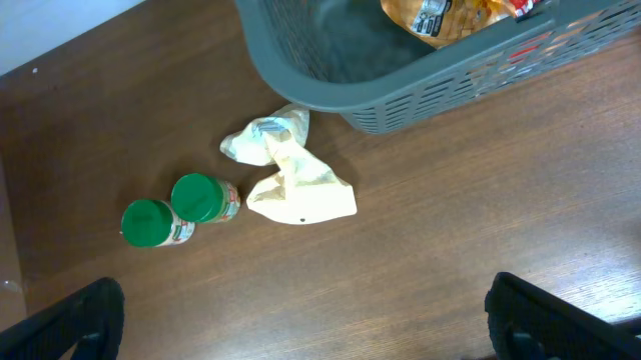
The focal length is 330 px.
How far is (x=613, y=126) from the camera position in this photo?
0.414 m

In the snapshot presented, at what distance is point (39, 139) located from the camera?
2.013 ft

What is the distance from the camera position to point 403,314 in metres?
0.440

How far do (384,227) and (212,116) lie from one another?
0.330 metres

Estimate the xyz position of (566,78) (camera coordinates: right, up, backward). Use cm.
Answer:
(32.9, 13.7, -43.2)

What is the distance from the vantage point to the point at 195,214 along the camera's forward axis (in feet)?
1.415

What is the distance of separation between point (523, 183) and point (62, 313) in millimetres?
482

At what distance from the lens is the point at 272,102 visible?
1.705 ft

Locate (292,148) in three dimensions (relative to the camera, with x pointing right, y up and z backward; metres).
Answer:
(-0.039, 0.044, -0.445)

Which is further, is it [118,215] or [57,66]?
[57,66]

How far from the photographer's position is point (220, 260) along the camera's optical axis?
505mm

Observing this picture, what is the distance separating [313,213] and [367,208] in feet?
0.252

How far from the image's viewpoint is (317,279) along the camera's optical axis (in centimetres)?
47.0

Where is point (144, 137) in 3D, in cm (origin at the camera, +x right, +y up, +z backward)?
(-30.9, 7.5, -56.4)

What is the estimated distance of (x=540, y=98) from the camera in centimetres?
43.6

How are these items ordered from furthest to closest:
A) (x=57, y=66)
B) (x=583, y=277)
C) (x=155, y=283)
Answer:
(x=57, y=66) → (x=155, y=283) → (x=583, y=277)

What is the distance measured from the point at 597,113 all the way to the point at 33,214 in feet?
3.024

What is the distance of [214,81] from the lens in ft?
1.796

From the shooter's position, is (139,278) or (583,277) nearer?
(583,277)

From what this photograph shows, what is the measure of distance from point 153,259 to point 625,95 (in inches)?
28.27

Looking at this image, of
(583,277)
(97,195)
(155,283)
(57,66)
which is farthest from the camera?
(57,66)

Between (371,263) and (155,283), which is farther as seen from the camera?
(155,283)

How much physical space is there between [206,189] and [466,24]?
38.7 centimetres
